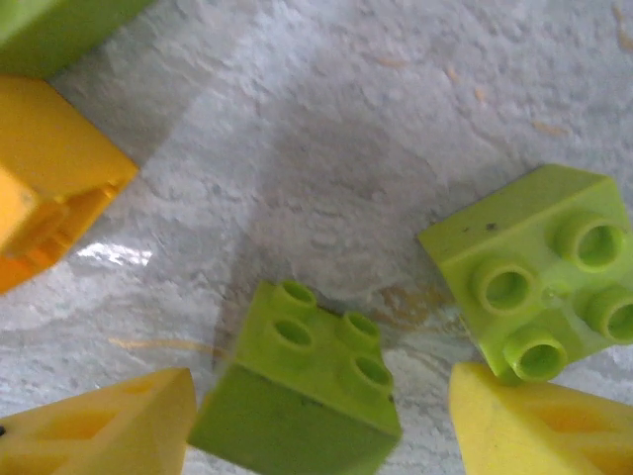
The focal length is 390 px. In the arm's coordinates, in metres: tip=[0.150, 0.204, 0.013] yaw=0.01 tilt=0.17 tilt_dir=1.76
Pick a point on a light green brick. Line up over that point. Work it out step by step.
Light green brick: at (302, 391)
Where the gripper would land: (322, 384)
Error right in the image: about -0.003 m
Error up in the image: about 0.019 m
Image right, in the arm's axes = (cos(yaw), sin(yaw)) = (cos(0.01), sin(0.01)) = (1.000, 0.010)
Image up, in the arm's axes = (-sin(yaw), cos(yaw)) = (-0.010, 1.000)
Move = error right * image right + error up * image up = -0.003 * (1.000, 0.010) + 0.019 * (-0.010, 1.000) = (-0.003, 0.019) m
Target = tip + move = (0.150, 0.204) + (-0.003, 0.019) = (0.147, 0.223) m
Length of the move = sqrt((-0.003)^2 + 0.019^2) = 0.019 m
Lined up already (within 0.02 m)? 0.019 < 0.02, so yes
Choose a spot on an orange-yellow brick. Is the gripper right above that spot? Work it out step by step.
Orange-yellow brick: at (45, 178)
Where the gripper would land: (322, 384)
Error right in the image: about -0.039 m
Error up in the image: about 0.053 m
Image right, in the arm's axes = (cos(yaw), sin(yaw)) = (cos(0.01), sin(0.01)) = (1.000, 0.010)
Image up, in the arm's axes = (-sin(yaw), cos(yaw)) = (-0.010, 1.000)
Move = error right * image right + error up * image up = -0.039 * (1.000, 0.010) + 0.053 * (-0.010, 1.000) = (-0.040, 0.053) m
Target = tip + move = (0.150, 0.204) + (-0.040, 0.053) = (0.110, 0.257) m
Length of the move = sqrt((-0.040)^2 + 0.053^2) = 0.066 m
Lined up (within 0.02 m)? 0.066 >= 0.02, so no
